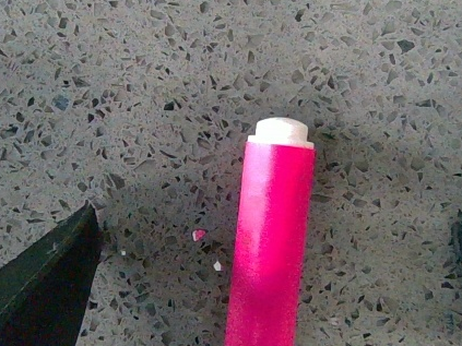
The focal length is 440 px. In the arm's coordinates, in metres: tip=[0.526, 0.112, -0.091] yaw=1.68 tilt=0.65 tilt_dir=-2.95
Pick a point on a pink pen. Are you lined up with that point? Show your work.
Pink pen: pixel (269, 263)
Where the gripper would land if lowered straight down: (268, 222)
Gap right in the image ≈ 0.000 m
Gap up in the image ≈ -0.007 m
Image right, in the arm's axes = (cos(yaw), sin(yaw)) = (cos(1.68), sin(1.68)) = (-0.109, 0.994)
Image up, in the arm's axes = (-sin(yaw), cos(yaw)) = (-0.994, -0.109)
Move = gap right · image right + gap up · image up = 0.000 · (-0.109, 0.994) + (-0.007) · (-0.994, -0.109) = (0.007, 0.001) m
Target = tip + move = (0.526, 0.112) + (0.007, 0.001) = (0.533, 0.113) m
Length of the move = √(0.007² + 0.001²) = 0.007 m
Lined up (within 0.02 m)? 0.007 < 0.02, so yes
